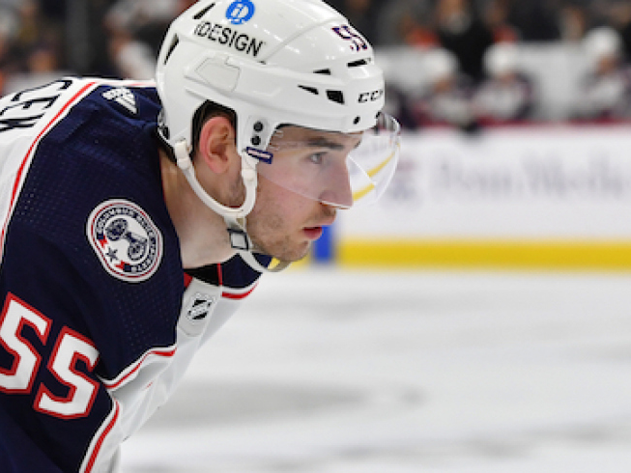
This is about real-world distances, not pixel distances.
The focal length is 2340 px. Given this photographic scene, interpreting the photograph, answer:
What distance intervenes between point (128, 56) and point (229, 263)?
17.4 meters

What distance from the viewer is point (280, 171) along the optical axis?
409 cm

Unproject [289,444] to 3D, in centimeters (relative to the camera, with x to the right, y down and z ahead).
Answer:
(-9, 73, 819)

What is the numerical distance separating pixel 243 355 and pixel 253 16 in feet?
25.5

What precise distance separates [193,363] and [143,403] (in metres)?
6.93

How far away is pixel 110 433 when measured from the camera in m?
3.71

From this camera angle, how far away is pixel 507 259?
18989 millimetres

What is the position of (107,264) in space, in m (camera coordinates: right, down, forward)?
(-0.32, 0.04, 3.57)

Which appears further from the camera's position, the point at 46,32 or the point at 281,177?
the point at 46,32

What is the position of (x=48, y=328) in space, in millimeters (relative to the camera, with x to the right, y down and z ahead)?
(-399, 138, 3500)

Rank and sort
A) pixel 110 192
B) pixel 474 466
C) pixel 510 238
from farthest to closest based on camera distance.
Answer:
1. pixel 510 238
2. pixel 474 466
3. pixel 110 192

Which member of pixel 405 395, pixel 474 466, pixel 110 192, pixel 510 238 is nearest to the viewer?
pixel 110 192

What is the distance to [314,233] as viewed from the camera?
425 cm

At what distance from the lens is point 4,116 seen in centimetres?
398

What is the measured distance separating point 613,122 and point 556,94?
126 cm

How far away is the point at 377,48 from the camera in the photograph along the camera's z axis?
2199 cm

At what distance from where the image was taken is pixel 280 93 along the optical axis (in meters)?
3.98

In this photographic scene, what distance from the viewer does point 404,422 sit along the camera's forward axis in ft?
29.2

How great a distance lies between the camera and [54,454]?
142 inches

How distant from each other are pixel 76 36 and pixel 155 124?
1776cm

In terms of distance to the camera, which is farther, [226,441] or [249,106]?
[226,441]

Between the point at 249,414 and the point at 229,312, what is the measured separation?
13.9ft

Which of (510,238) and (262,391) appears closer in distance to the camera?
(262,391)
